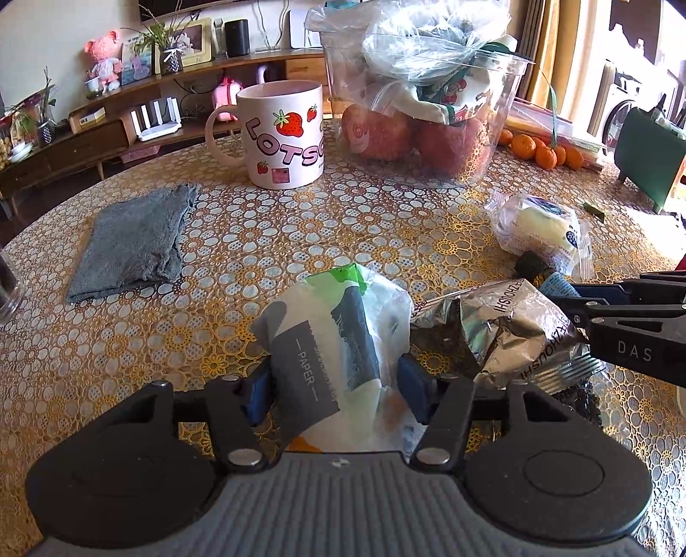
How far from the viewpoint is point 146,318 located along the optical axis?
191 millimetres

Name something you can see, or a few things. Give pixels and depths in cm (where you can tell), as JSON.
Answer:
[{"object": "gold lace-patterned table", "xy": [300, 239]}, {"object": "plastic tissue pack", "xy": [326, 330], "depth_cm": 12.3}, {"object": "pink strawberry mug", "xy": [283, 132], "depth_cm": 25.3}, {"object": "folded grey cloth", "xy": [133, 244], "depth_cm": 23.0}]

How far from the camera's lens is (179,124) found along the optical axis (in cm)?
136.7

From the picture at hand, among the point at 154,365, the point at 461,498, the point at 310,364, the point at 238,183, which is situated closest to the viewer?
the point at 461,498

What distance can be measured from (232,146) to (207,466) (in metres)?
0.405

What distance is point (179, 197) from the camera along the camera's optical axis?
27.6cm

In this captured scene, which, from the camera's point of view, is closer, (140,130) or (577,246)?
(577,246)

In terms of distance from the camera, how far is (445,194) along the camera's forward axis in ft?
0.969

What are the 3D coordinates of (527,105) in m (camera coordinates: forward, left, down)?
(0.427, -0.331, -0.317)

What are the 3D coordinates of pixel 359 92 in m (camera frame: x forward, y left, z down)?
(0.254, -0.019, -0.176)

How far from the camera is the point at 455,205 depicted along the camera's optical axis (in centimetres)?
28.2

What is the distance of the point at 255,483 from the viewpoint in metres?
0.052

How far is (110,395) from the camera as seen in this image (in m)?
0.151

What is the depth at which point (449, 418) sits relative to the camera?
7.3 centimetres

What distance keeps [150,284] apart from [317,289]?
15.4 centimetres

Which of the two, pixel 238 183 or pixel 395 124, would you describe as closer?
pixel 395 124

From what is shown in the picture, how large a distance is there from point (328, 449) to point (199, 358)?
10.4 cm

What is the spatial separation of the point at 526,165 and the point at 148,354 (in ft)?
1.543
